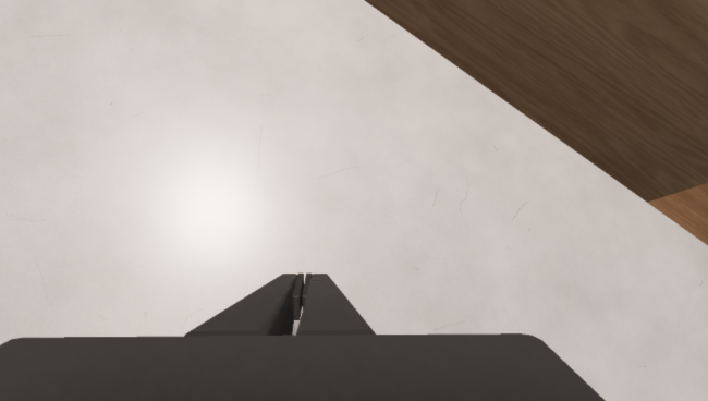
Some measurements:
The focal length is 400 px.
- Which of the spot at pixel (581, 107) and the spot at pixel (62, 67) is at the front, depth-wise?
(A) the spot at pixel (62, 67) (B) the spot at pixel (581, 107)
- A
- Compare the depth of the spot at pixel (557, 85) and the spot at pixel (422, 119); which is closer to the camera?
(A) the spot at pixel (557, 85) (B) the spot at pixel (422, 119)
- B
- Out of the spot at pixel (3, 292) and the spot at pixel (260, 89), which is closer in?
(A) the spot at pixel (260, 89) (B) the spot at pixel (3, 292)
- B
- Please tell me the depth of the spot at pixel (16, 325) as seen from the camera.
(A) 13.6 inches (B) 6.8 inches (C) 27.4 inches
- B
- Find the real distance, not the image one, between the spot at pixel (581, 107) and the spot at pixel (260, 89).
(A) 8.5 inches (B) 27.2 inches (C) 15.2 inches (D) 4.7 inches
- C
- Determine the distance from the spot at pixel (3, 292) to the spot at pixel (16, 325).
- 0.6 inches.
